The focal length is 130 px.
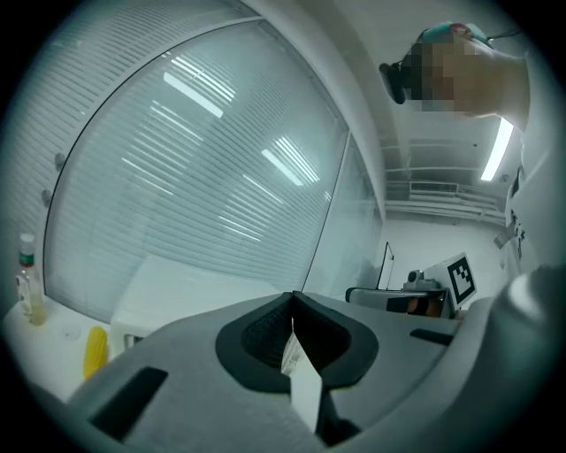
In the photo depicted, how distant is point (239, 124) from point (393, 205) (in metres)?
2.897

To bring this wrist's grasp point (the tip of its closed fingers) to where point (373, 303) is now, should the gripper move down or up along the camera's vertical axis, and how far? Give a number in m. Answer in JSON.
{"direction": "down", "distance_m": 0.053}

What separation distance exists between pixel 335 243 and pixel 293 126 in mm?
781

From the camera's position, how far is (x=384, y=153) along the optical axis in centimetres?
193.3

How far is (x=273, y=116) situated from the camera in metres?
0.476

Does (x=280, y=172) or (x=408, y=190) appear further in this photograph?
(x=408, y=190)

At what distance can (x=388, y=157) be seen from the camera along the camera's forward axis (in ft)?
6.407

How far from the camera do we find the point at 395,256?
1.955 meters

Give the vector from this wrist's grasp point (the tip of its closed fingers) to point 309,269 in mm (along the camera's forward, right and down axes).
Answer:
(633, 125, 188)

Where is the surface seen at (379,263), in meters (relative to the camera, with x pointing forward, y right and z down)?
(2.083, 1.693, 0.646)

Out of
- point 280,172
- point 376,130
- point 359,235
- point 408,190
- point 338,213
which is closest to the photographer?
point 280,172

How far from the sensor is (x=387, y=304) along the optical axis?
13.8 cm

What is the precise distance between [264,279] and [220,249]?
0.232 metres

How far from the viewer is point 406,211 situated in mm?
2044

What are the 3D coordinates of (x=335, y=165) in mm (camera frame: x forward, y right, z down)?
(848, 345, -428)

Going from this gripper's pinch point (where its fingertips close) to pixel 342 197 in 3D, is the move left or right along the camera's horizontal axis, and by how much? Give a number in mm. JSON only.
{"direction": "right", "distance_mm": 417}

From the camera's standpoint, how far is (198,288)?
1.148ft

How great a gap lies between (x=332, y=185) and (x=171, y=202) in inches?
33.47

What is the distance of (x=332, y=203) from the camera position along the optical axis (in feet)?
2.794

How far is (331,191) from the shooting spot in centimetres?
82.4

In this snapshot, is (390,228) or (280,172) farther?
(390,228)

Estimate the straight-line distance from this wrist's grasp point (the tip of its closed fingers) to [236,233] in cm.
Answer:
37.4

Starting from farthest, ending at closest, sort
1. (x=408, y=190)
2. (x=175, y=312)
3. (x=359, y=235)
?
(x=408, y=190), (x=359, y=235), (x=175, y=312)

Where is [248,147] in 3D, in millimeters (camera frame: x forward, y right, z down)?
(427, -132, -287)

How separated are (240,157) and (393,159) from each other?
9.253ft

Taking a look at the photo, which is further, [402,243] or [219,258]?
[402,243]

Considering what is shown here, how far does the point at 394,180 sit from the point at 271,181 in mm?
3021
